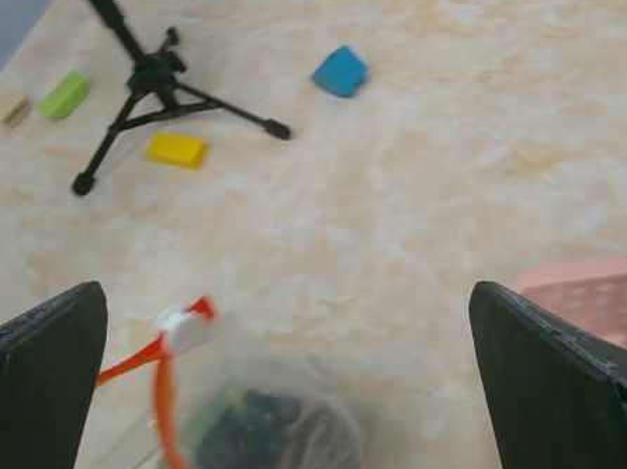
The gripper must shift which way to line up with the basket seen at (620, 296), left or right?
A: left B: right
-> B
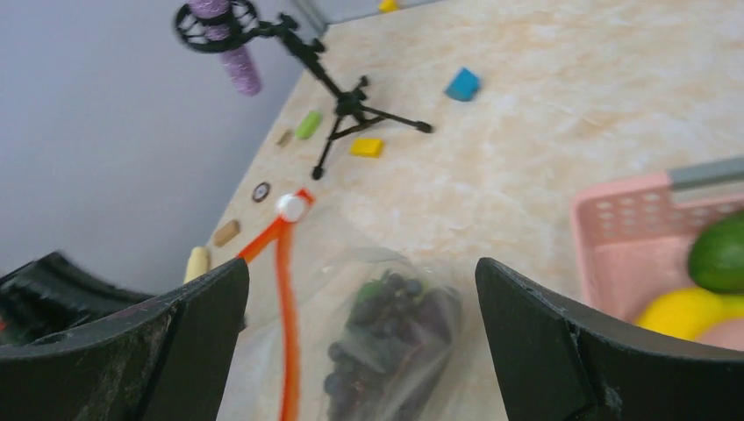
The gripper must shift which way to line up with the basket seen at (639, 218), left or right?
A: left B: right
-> B
